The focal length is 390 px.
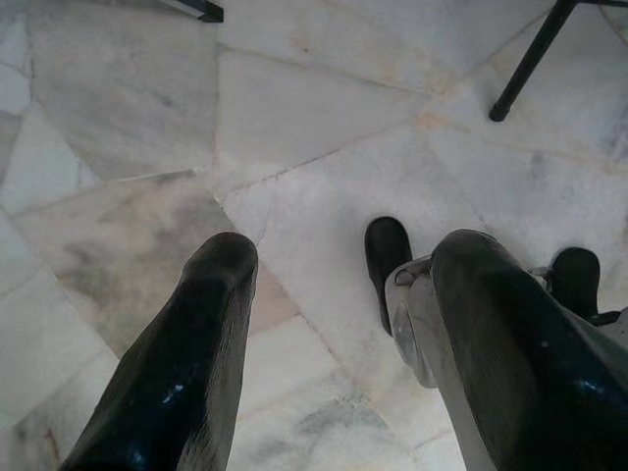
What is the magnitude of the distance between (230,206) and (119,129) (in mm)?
220

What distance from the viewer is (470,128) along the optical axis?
607 mm

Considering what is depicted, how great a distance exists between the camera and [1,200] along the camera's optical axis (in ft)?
2.188

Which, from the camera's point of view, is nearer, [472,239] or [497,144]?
[472,239]

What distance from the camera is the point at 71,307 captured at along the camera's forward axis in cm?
67.8

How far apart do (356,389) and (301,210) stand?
30.1 centimetres

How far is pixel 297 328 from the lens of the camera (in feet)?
2.121

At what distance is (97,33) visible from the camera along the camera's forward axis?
62.5 cm

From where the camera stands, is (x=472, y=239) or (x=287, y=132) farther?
(x=287, y=132)

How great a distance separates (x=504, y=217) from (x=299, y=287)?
33.8cm

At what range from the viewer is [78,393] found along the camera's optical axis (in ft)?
2.298

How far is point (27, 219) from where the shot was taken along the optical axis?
0.666 meters

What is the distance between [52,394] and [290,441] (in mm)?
434

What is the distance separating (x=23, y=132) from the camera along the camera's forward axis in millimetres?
651

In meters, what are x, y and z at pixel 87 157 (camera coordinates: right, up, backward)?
(-0.379, 0.137, -0.645)

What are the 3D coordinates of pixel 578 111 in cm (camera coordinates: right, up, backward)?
(38.7, 19.5, -59.5)

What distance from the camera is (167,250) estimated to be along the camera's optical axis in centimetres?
65.1

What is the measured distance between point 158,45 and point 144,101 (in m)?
0.089

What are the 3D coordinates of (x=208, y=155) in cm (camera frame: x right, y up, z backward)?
(-17.6, 13.6, -63.1)

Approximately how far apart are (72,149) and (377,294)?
54.9cm

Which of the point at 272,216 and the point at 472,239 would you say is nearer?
the point at 472,239
